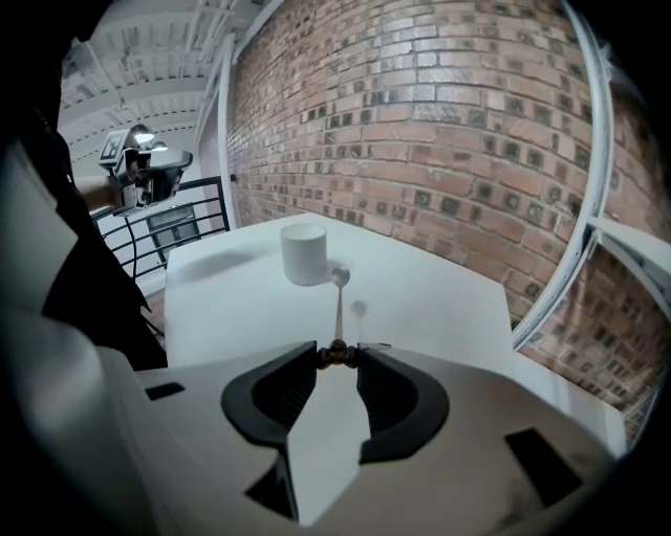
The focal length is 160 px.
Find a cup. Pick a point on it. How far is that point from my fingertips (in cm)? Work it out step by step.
Where the fingertips would meet: at (327, 338), depth ≈ 10.7 cm
Cup: at (304, 241), depth ≈ 24.5 cm
Forward = object depth - fingertip depth = 24.5 - 10.7 = 13.8 cm
Right of the fingertips ≈ -4.4 cm
Down from the fingertips ≈ -9.0 cm
Straight-line distance = √(forward² + right² + down²) = √(13.8² + (-4.4)² + (-9.0)²) = 17.1 cm
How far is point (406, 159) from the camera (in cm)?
39.8
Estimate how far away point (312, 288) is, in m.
0.288
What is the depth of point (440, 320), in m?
0.230
